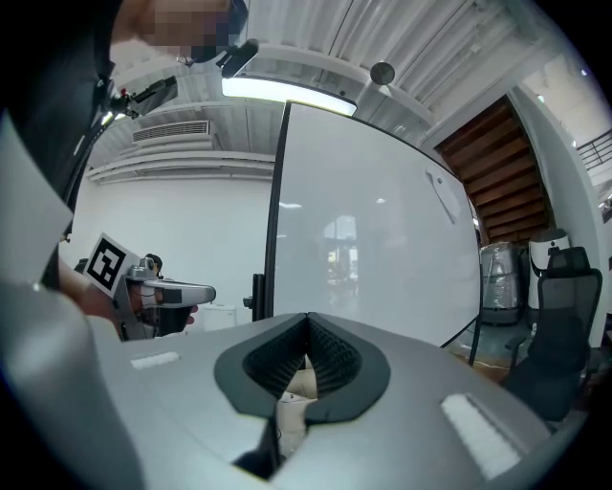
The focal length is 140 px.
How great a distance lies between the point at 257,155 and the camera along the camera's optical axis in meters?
1.696

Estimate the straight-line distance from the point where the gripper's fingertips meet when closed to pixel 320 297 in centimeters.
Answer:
20.2

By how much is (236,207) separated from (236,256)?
0.762 meters

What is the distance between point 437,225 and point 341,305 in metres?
0.517

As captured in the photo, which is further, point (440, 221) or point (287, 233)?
point (440, 221)

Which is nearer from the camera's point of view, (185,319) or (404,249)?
(185,319)

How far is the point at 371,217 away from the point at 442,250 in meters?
0.380

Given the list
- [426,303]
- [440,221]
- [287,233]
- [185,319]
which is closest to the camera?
[185,319]

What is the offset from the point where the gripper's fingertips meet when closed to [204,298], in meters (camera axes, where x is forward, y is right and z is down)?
(0.075, -0.148, 0.030)

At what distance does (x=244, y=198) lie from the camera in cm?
209.8

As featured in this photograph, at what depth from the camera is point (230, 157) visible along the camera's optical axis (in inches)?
63.74

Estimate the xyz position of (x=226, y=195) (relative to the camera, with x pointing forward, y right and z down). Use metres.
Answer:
(2.031, -1.277, -0.743)

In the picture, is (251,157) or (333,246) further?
(251,157)

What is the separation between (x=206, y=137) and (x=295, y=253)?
7.019 feet

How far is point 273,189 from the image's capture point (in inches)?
12.17

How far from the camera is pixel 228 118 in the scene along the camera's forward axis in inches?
51.89

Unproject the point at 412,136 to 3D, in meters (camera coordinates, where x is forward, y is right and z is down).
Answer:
(1.372, 1.367, -1.389)

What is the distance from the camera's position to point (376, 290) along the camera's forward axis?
336 mm

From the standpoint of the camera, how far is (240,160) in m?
1.747

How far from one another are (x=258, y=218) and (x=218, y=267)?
919 millimetres

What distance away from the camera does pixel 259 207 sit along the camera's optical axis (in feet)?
7.003

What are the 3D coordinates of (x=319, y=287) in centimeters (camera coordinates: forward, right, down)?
(29.9, 2.6, 9.5)

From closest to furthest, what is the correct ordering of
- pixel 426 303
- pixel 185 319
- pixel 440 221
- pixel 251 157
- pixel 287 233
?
1. pixel 185 319
2. pixel 287 233
3. pixel 426 303
4. pixel 440 221
5. pixel 251 157

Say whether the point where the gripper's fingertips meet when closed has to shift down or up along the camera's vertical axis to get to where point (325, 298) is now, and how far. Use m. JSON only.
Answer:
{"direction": "down", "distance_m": 0.066}

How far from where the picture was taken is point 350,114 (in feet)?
3.394

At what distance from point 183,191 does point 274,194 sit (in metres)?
2.601

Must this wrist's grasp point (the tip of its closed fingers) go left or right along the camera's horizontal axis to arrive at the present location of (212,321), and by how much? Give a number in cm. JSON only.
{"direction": "left", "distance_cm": 95.7}
